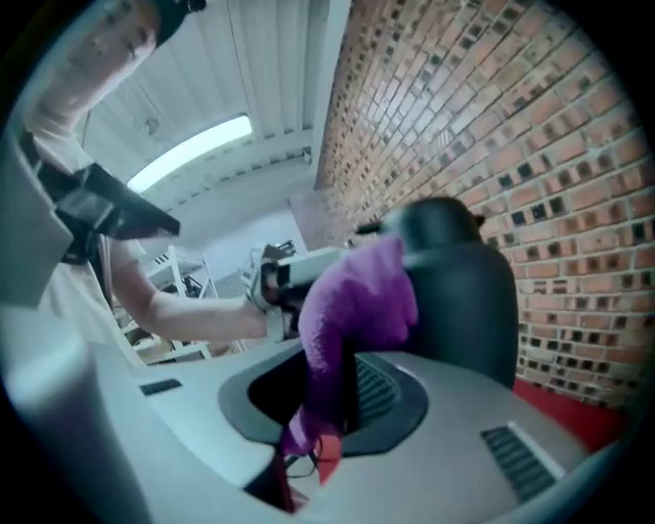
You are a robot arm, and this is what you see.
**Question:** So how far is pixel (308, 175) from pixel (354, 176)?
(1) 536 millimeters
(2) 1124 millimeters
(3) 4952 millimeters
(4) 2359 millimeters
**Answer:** (2)

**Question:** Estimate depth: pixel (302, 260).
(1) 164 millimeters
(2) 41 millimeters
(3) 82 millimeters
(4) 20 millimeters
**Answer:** (1)

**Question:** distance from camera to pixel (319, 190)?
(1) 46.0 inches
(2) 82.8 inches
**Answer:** (2)

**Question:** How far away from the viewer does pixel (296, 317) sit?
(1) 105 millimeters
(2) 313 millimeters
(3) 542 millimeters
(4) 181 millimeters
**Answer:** (4)

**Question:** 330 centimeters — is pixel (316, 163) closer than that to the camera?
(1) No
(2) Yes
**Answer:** (2)

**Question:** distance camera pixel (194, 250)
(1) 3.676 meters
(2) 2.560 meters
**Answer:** (2)

